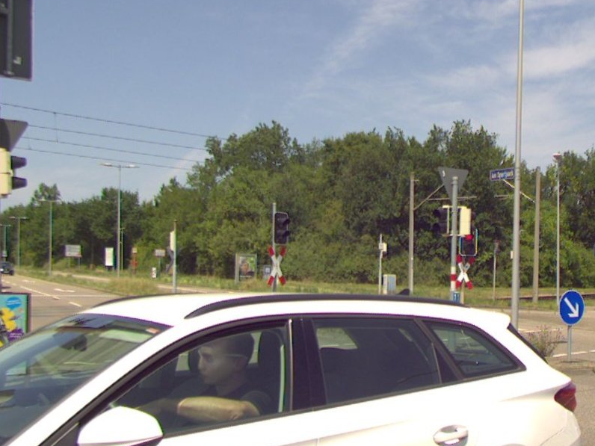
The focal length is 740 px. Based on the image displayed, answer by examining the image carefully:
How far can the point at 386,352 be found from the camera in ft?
13.6

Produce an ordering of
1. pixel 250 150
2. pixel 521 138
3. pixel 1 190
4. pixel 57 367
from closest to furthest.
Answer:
pixel 57 367
pixel 1 190
pixel 521 138
pixel 250 150

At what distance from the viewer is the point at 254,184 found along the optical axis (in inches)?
2997

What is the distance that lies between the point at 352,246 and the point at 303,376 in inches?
2198

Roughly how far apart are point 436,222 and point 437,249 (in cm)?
4369

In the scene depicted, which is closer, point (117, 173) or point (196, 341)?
point (196, 341)

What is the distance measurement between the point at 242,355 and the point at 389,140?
200 ft

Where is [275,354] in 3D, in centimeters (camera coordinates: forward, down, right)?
(327, 56, -9)

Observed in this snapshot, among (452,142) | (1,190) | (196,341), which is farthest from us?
(452,142)

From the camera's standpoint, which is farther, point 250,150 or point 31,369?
point 250,150

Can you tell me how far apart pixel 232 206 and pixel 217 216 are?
7.08 feet

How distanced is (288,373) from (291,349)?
136cm

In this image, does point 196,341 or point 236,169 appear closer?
point 196,341

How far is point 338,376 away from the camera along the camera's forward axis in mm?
4573

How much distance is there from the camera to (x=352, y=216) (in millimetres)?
61255

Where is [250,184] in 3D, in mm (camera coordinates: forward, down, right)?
(76811, -3758, -4686)

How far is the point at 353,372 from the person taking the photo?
14.7 feet

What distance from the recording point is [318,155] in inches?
2951

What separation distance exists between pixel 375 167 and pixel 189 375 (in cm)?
5863

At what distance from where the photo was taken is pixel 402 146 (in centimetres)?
6240

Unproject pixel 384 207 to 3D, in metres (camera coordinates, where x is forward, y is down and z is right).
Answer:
(58.65, -1.20, 6.96)

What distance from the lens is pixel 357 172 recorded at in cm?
6258

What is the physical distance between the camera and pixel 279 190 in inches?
2629
